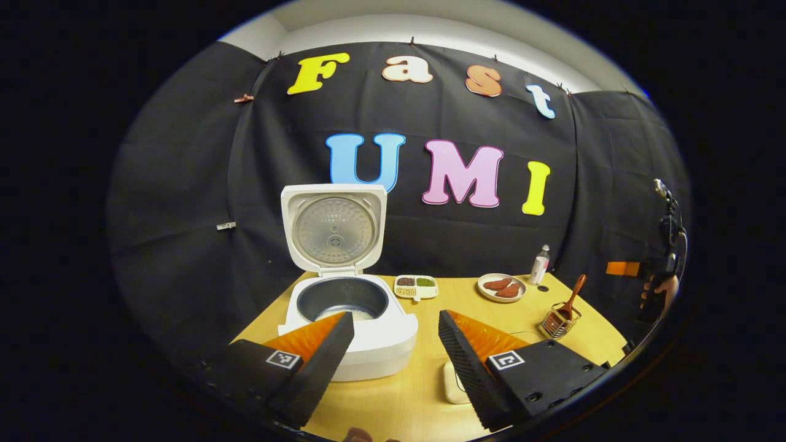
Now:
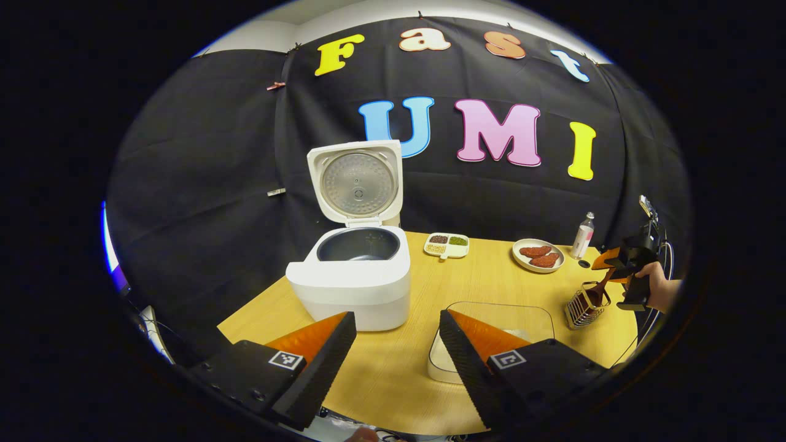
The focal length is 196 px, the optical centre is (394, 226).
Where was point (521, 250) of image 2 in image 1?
[485, 285]
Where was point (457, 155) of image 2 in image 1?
[422, 197]
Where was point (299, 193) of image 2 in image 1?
[250, 229]
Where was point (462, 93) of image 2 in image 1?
[434, 132]
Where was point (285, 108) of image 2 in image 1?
[247, 127]
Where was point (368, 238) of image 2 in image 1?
[345, 287]
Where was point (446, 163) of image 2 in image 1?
[410, 206]
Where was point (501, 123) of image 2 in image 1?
[466, 165]
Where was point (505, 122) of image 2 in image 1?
[470, 165]
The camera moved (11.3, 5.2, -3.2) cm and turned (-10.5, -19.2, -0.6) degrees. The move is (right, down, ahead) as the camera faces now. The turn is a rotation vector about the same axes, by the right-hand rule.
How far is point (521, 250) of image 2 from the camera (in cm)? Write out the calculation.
In image 1: (485, 285)
Lens distortion: too large to triangulate
Estimated depth ≈ 59.9 cm
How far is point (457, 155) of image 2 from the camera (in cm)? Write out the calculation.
In image 1: (422, 197)
Lens distortion: too large to triangulate
Estimated depth ≈ 70.0 cm
